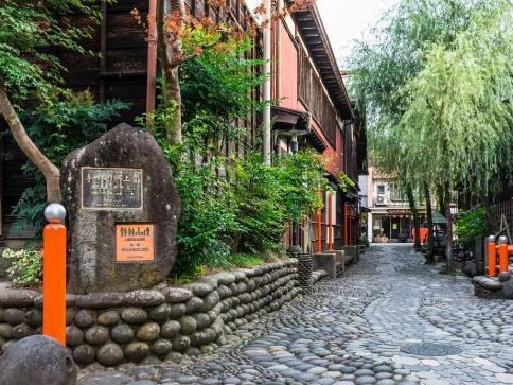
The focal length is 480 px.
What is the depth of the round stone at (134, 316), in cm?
482.4
